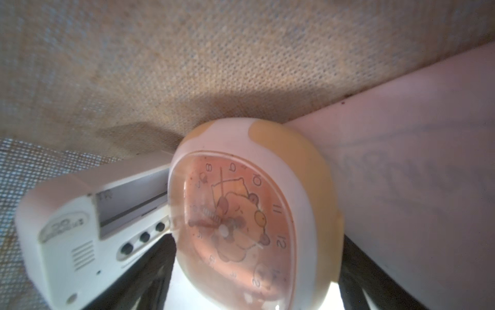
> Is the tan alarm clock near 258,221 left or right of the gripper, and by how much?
0.2 inches right
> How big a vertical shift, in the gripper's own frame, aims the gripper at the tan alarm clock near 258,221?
1.1 inches up
